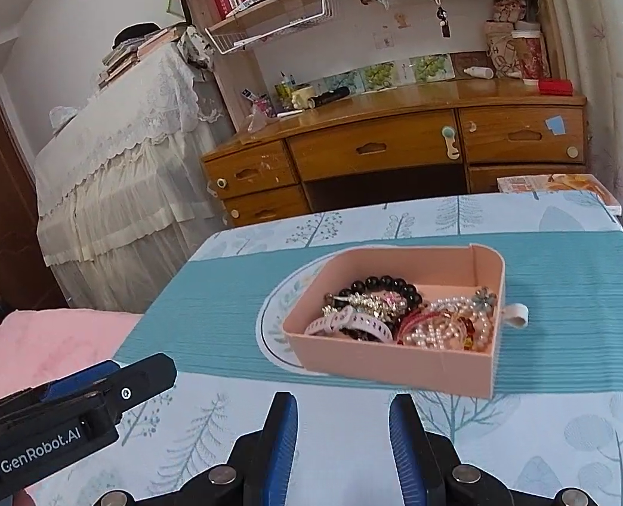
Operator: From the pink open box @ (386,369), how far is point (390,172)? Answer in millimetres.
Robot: Around 843 mm.
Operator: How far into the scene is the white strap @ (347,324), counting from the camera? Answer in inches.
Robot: About 10 in.
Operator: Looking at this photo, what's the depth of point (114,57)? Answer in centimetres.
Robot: 132 cm.
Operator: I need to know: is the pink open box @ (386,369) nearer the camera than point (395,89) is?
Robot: Yes.
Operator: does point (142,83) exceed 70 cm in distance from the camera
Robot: Yes.
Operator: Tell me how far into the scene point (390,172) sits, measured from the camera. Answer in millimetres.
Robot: 1024 mm or so.
